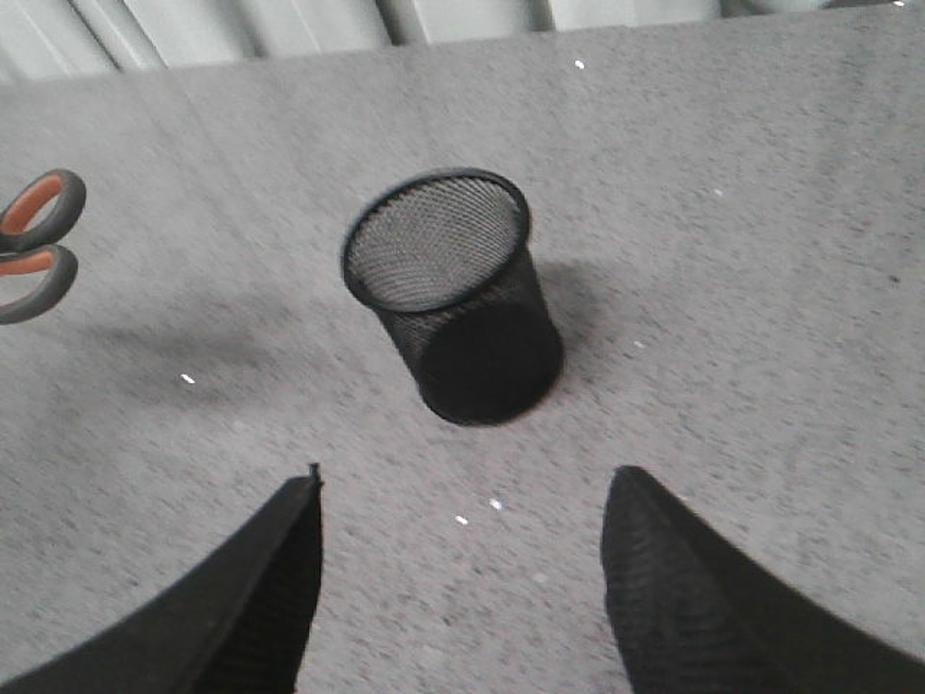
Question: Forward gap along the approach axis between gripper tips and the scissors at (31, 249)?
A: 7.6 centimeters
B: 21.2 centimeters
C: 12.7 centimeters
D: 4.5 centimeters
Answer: B: 21.2 centimeters

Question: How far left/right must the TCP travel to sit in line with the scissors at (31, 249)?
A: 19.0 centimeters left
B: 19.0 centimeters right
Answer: A: 19.0 centimeters left

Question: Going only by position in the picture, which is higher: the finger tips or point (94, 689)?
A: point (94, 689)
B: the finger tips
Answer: B: the finger tips

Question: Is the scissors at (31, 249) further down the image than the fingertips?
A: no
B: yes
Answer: A: no

